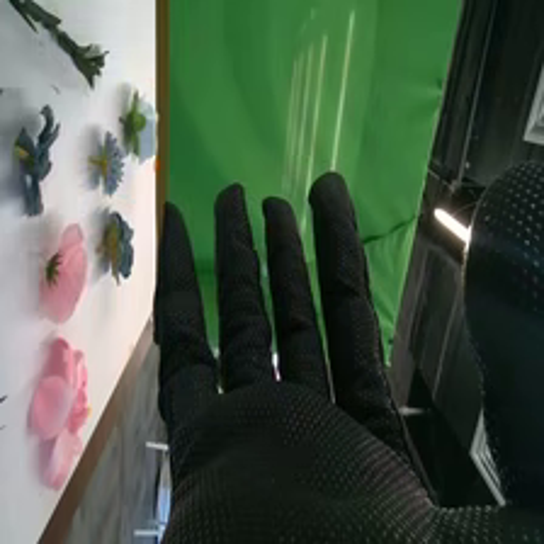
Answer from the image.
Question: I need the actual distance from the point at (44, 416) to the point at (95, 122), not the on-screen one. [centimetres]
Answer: 16.5cm.

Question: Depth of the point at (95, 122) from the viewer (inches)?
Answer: 11.1in.

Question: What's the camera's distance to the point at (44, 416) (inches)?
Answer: 8.8in.

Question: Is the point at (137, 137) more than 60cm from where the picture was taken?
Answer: No.

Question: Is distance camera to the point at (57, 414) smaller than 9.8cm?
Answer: No.

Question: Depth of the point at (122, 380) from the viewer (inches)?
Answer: 15.3in.

